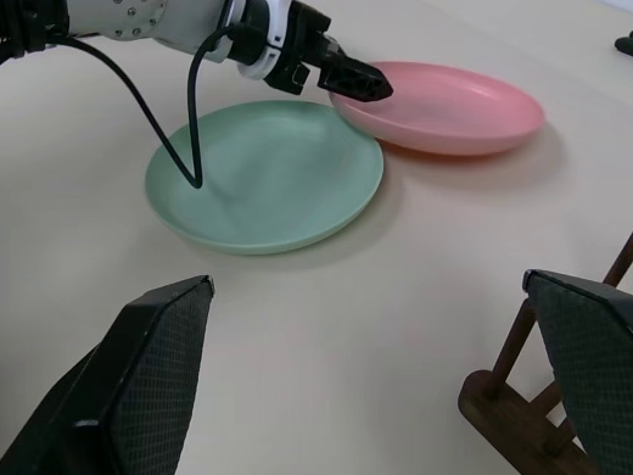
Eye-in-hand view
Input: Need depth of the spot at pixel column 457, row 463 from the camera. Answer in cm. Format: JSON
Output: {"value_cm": 24.1}
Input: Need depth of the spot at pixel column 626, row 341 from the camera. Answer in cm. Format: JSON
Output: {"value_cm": 7.0}
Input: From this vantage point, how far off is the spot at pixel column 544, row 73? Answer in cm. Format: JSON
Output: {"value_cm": 51.3}
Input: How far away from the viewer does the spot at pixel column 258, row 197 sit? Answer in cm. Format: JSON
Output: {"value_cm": 38.0}
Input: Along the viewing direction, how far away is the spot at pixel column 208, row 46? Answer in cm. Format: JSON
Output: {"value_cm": 33.6}
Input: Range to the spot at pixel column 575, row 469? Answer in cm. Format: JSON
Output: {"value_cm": 22.3}
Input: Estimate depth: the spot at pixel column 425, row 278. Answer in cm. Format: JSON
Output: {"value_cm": 32.4}
